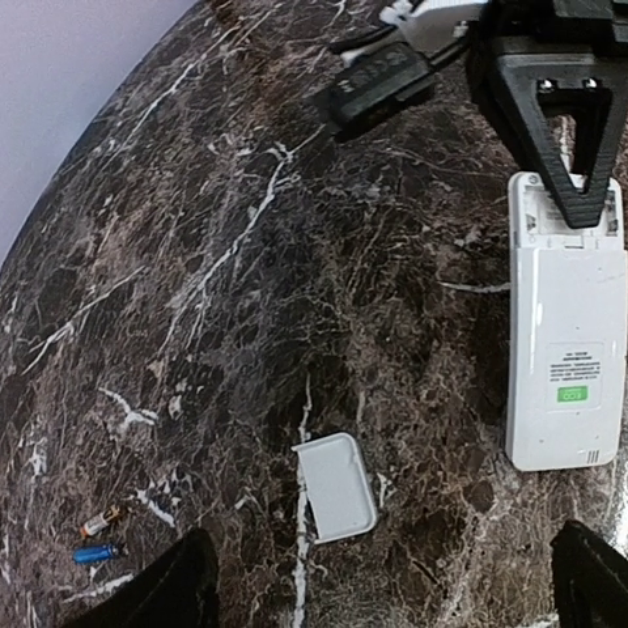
**Sideways and up-down adjustment to point the claw at the blue battery? Round it.**
0.19 m to the left and 0.16 m down

**Estimate how much forward motion is left before the fingertips come level with the blue battery. Round it.**
0.09 m

